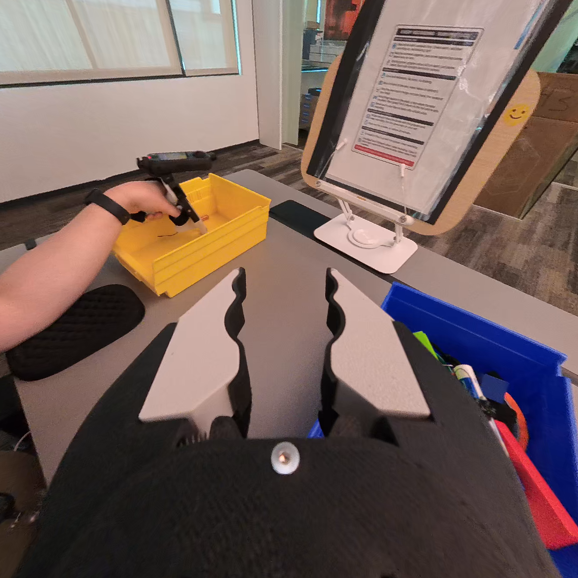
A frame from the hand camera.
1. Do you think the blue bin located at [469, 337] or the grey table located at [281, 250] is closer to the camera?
The blue bin, I think.
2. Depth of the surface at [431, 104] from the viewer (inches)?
Roughly 14.8 in.
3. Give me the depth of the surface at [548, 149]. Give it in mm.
It's 1833 mm away.
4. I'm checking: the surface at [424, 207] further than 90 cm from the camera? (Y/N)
N
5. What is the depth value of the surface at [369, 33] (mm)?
It's 405 mm away.
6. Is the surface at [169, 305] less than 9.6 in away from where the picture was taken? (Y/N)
N
